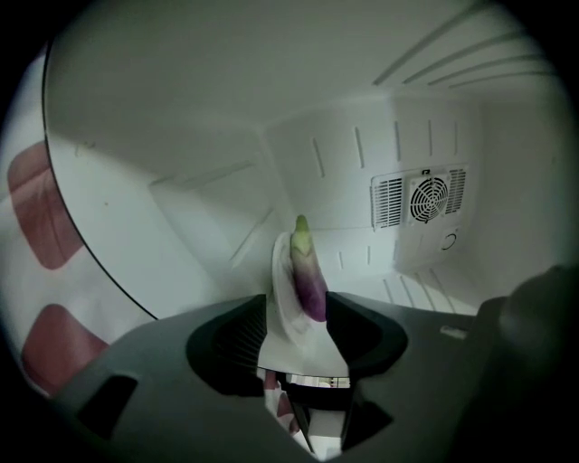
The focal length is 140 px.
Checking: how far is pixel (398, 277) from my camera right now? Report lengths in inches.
About 10.5 inches.
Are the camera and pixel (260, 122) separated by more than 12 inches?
No.
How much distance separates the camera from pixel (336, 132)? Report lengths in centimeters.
About 16.0 centimeters.
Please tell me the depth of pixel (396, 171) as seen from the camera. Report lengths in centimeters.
About 17.2 centimeters.
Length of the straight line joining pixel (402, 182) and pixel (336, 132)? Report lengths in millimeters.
About 131 millimeters.
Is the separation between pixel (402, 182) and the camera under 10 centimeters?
No.
